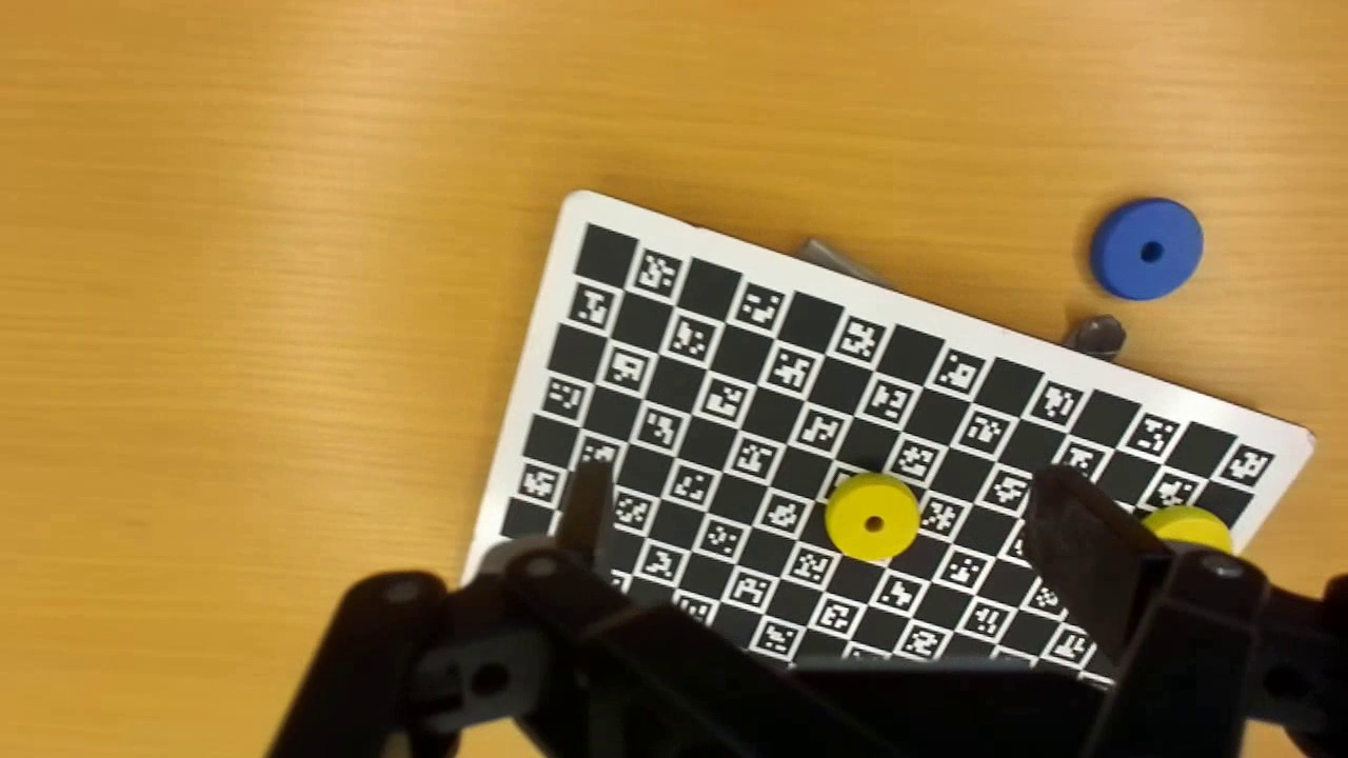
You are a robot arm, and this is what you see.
Ignore everything else; how wide is the yellow disc at (872, 503)?
(a) 2.4 cm (b) 8.4 cm (c) 3.7 cm (d) 5.6 cm
c
From this vantage point, how far off is the yellow disc at (872, 503)?
(a) 30.6 cm (b) 15.5 cm (c) 4.0 cm (d) 7.8 cm
a
